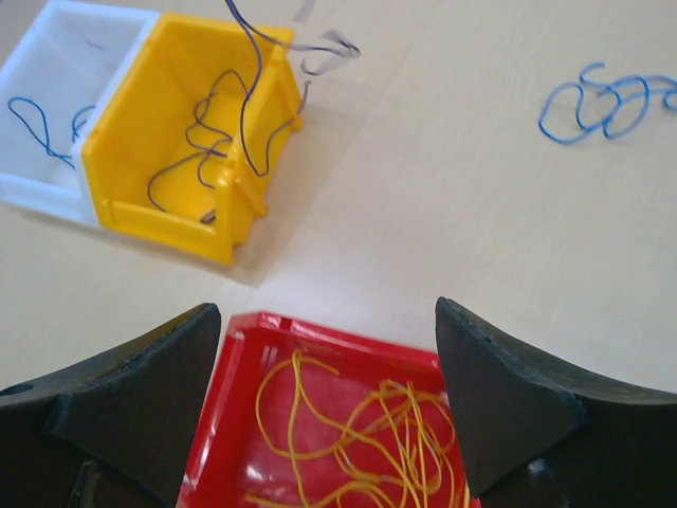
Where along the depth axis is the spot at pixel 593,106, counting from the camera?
13.5 in
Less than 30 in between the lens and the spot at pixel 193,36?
Yes
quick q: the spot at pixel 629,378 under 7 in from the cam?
No
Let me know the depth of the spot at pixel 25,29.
19.0 in
